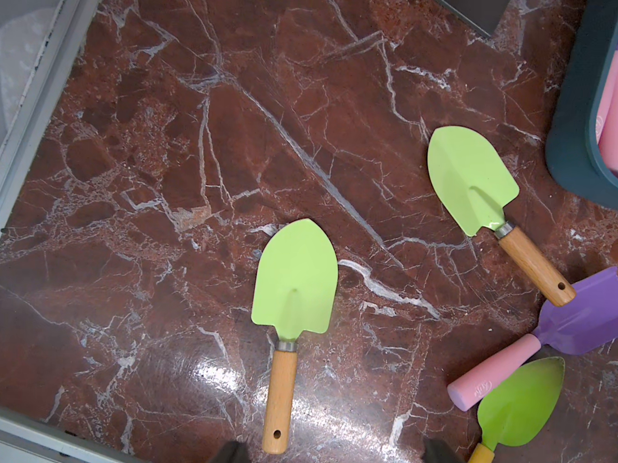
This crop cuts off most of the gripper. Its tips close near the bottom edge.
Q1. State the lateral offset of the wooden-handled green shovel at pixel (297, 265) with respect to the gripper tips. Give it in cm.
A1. Left by 3.4 cm

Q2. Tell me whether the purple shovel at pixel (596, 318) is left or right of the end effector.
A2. Right

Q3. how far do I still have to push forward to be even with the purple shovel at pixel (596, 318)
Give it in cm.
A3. Approx. 20.8 cm

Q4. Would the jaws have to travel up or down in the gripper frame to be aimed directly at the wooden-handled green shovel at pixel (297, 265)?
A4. Down

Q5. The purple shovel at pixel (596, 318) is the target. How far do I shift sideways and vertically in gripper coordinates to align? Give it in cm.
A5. Right by 26.9 cm / down by 9.1 cm

